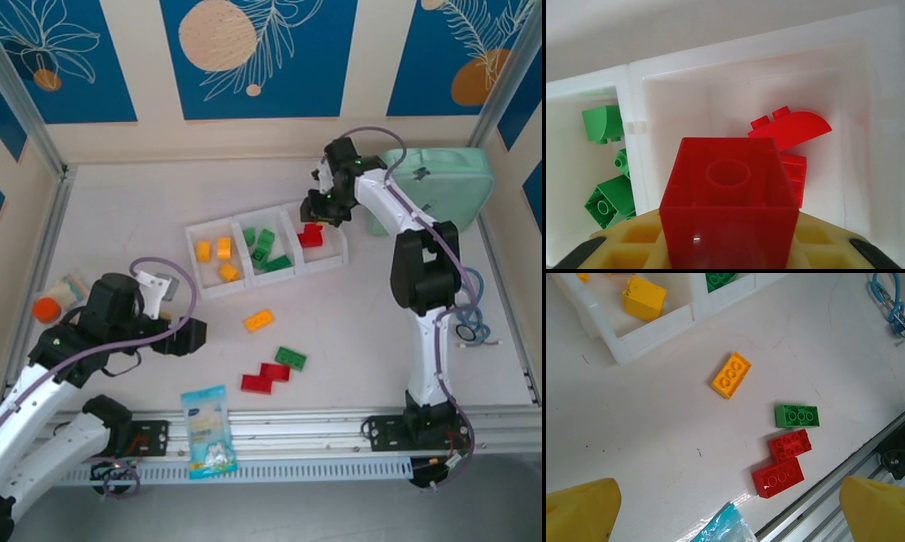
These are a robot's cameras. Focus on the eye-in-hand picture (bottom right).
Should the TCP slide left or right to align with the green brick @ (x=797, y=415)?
right

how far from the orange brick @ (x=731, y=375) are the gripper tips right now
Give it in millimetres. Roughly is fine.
223 mm

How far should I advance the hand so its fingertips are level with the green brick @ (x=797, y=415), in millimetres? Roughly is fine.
209 mm

